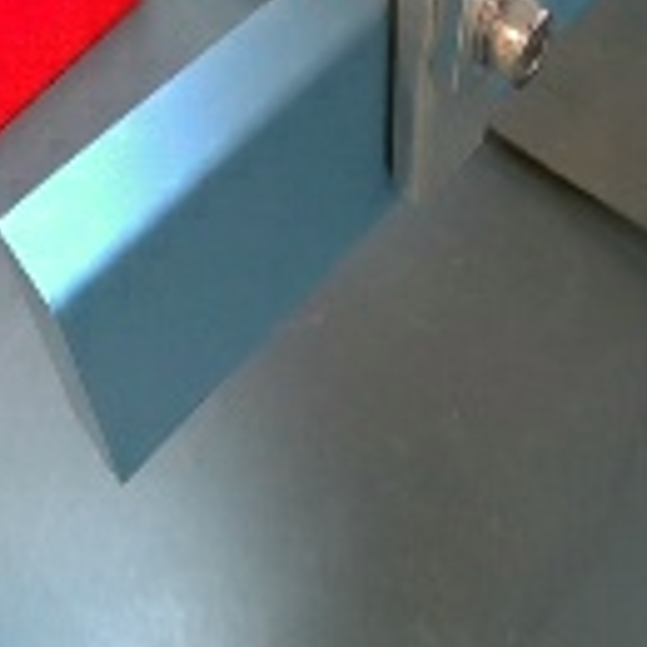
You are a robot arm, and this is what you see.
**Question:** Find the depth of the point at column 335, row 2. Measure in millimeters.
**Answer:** 125

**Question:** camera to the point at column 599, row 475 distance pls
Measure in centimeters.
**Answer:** 23.6

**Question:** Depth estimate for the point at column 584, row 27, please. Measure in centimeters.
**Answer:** 26.9

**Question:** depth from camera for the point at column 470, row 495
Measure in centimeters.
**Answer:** 23.3

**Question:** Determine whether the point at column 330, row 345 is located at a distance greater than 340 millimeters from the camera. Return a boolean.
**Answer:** False

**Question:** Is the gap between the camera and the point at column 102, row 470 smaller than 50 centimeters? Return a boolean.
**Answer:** True

